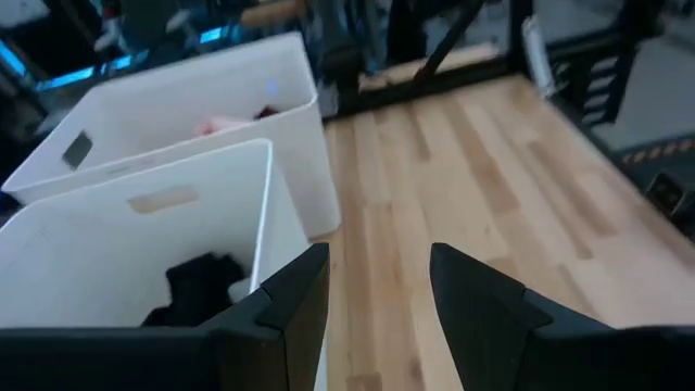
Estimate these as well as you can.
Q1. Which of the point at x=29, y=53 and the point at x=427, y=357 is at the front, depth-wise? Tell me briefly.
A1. Should be the point at x=427, y=357.

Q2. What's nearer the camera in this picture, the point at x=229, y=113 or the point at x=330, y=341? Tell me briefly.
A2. The point at x=330, y=341 is nearer the lens.

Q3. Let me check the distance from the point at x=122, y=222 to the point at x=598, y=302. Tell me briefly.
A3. Close to 537 millimeters.

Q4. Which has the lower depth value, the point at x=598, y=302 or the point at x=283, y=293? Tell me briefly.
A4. I'd say the point at x=283, y=293.

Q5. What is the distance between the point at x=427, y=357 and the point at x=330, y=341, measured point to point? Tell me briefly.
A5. That's roughly 114 millimeters.

